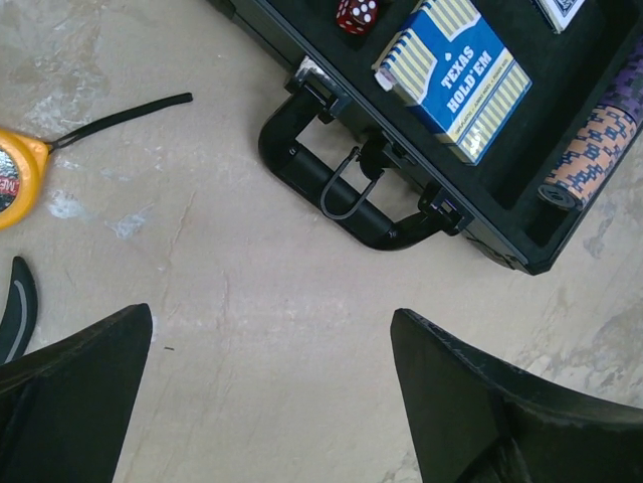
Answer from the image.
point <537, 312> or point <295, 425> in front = Point <295, 425>
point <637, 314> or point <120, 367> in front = Point <120, 367>
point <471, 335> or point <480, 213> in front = Point <480, 213>
